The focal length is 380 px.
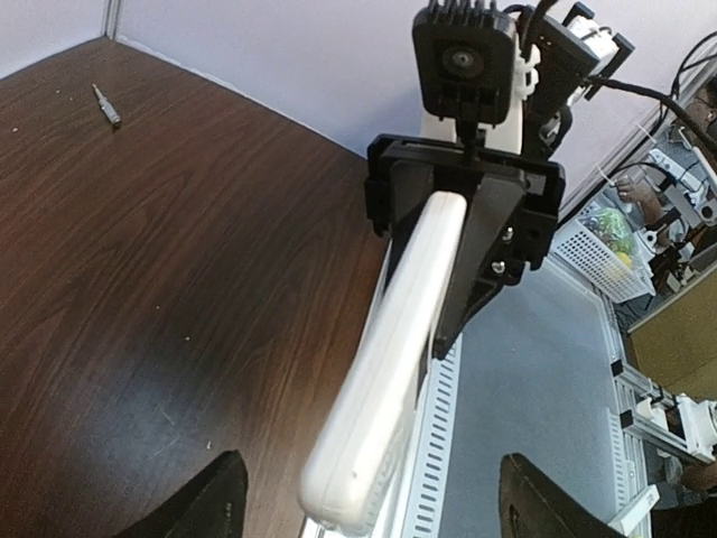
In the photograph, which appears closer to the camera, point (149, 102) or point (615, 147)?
point (149, 102)

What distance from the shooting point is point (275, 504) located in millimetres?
260

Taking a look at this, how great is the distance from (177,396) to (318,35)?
577mm

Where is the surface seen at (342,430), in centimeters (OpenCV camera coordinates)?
(-0.6, 3.6, 8.5)

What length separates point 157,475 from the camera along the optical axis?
0.758 ft

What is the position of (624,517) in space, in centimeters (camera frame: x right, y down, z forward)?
(36.5, 33.6, 37.5)

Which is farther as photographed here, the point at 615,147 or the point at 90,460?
the point at 615,147

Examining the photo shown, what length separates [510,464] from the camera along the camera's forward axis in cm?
8.6

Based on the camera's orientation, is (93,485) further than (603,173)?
No

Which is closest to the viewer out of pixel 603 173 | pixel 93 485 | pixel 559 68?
pixel 559 68

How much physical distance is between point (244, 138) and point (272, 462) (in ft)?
1.459

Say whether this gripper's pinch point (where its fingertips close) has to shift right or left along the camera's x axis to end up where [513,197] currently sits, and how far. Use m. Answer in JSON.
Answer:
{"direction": "right", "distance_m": 0.060}

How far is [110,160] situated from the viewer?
1.239ft

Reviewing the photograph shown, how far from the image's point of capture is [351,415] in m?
0.088

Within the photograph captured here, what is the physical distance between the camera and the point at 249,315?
0.356 metres

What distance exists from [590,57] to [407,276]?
6.73 inches

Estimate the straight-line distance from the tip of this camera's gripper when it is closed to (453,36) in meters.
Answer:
0.137

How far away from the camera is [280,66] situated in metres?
0.589

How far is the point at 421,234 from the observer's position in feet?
0.440

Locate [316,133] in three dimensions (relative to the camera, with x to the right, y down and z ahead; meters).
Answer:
(-0.087, -0.251, 0.610)

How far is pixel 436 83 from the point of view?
127 millimetres

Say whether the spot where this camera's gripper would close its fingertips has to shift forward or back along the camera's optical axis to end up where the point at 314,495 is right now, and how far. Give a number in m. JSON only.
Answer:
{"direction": "back", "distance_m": 0.018}

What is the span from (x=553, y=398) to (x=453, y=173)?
454mm

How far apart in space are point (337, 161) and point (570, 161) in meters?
0.408

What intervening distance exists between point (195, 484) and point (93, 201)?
398 mm

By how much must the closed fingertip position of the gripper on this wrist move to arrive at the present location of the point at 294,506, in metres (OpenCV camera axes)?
(-0.061, 0.132, 0.174)

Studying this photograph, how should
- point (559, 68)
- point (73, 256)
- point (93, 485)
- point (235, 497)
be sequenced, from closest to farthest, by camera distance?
point (235, 497) < point (559, 68) < point (93, 485) < point (73, 256)
